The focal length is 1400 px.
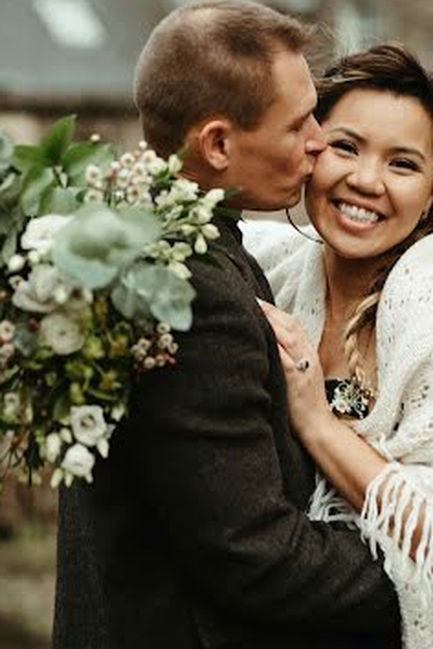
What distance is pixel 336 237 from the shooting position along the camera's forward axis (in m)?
2.17

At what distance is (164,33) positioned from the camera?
183 cm

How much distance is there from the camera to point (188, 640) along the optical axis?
1.83m

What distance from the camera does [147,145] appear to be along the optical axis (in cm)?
181

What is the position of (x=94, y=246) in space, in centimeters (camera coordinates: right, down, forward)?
(-13, -8, 146)

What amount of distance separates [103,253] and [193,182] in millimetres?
330

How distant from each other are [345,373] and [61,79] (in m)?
22.8

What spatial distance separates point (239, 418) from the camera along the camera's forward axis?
67.5 inches

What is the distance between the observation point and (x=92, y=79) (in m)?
24.7

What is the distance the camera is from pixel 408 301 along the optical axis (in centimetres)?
204

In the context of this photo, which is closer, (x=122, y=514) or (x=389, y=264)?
(x=122, y=514)

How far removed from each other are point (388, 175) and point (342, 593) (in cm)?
67

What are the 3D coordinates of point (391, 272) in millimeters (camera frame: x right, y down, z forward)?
(265, -79, 2115)

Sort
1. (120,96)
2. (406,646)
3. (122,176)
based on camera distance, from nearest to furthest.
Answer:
1. (122,176)
2. (406,646)
3. (120,96)

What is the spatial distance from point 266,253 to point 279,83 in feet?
2.44

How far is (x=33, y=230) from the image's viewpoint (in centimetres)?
153

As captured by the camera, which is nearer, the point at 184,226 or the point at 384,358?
the point at 184,226

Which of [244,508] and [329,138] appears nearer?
[244,508]

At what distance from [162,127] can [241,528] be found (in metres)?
0.54

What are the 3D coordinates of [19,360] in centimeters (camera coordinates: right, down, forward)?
(-22, 4, 160)

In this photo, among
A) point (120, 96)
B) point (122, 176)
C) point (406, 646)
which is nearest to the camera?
point (122, 176)

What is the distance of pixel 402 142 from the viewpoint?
2.16m

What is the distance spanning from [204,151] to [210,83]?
0.09m
